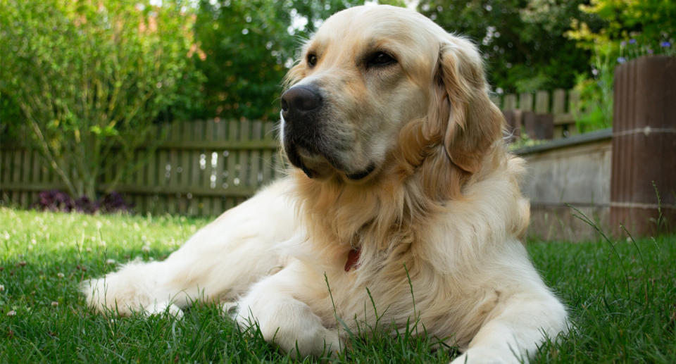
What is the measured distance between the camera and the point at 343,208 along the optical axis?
2338mm

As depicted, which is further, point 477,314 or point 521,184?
point 521,184

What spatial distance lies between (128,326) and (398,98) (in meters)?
1.35

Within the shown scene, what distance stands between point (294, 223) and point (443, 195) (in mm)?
846

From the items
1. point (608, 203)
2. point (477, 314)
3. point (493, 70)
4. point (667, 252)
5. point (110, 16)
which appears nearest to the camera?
point (477, 314)

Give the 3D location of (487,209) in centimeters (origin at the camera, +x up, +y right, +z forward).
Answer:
(-10, 57, 217)

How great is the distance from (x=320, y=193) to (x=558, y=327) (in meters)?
1.08

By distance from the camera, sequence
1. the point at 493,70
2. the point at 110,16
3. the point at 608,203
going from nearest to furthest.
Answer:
the point at 608,203 → the point at 110,16 → the point at 493,70

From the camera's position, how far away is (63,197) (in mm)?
9477

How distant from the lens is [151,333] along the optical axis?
203cm

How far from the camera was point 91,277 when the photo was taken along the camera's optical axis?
3162mm

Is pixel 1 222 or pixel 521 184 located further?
pixel 1 222

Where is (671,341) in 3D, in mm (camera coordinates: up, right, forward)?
(-455, 953, 1625)

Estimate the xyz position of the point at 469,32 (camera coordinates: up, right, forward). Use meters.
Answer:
(4.68, 4.12, 17.83)

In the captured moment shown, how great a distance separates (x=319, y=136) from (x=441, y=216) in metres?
0.57

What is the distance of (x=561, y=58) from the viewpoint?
17.1 meters

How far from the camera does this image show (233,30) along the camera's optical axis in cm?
1162

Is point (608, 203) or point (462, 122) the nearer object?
point (462, 122)

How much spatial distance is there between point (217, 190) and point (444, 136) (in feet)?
26.6

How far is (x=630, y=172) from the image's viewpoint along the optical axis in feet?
15.3

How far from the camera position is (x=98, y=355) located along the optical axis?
1.69 m

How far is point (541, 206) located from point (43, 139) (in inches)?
309

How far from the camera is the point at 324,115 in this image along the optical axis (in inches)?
81.7
